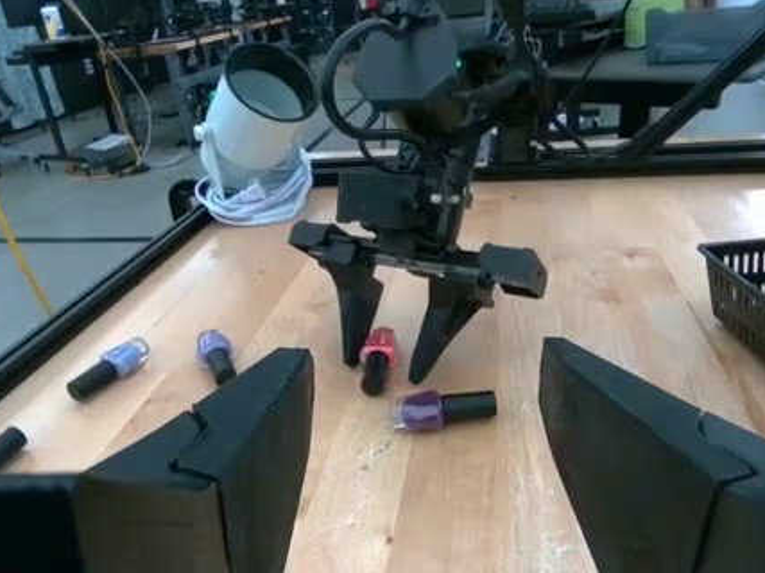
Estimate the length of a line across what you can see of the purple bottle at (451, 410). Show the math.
Physical size ~ 6.2 cm
Opposite edges: (391, 410), (495, 410)
Apparent size = 495 - 391 = 104 px
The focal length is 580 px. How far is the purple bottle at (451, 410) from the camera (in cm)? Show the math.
Depth = focal length * physical size / apparent size = 580 * 6.2 / 104 = 34.6 cm
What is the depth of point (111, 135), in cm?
413.0
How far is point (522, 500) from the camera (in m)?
0.294
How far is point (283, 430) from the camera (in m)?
0.082
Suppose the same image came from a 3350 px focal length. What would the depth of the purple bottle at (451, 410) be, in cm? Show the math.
Depth = focal length * physical size / apparent size = 3350 * 6.2 / 104 = 199.7 cm
